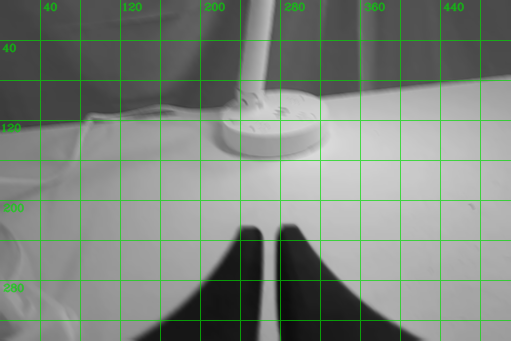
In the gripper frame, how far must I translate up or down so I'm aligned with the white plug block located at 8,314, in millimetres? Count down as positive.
+138
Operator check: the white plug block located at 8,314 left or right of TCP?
left
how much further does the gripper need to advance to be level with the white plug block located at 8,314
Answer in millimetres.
144
